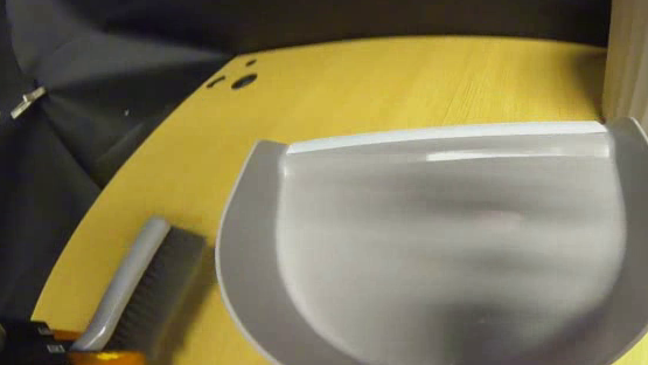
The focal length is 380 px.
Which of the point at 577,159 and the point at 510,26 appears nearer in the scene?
the point at 577,159

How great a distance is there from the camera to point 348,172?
22.1 cm

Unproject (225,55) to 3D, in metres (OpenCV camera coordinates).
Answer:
(-0.220, -0.294, 0.723)

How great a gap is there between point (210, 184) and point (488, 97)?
338 mm

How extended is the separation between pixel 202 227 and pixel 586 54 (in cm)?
54.8

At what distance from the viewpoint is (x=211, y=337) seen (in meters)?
0.274

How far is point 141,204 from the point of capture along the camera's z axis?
466 millimetres

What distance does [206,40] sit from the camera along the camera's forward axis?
0.676 meters

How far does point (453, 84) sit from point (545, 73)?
12.1 cm

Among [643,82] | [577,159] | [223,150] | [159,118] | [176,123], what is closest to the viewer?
[577,159]

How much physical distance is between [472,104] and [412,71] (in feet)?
0.414

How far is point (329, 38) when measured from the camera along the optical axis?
1.997 feet

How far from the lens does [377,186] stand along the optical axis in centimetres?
21.1

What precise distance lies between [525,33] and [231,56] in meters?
0.553

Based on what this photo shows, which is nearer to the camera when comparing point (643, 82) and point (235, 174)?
point (643, 82)

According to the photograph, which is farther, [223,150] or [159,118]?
[159,118]

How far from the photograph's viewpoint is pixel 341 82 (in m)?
0.510

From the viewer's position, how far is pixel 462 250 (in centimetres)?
17.7

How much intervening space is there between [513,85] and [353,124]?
0.195 m

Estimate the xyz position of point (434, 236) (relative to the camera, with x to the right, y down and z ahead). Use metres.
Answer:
(0.058, 0.032, 0.187)

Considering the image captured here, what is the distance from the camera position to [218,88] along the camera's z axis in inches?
25.85

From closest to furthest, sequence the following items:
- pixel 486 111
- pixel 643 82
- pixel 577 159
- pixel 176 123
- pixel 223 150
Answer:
pixel 577 159, pixel 643 82, pixel 486 111, pixel 223 150, pixel 176 123

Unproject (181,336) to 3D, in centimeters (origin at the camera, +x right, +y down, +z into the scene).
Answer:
(-13.4, 13.9, 28.5)
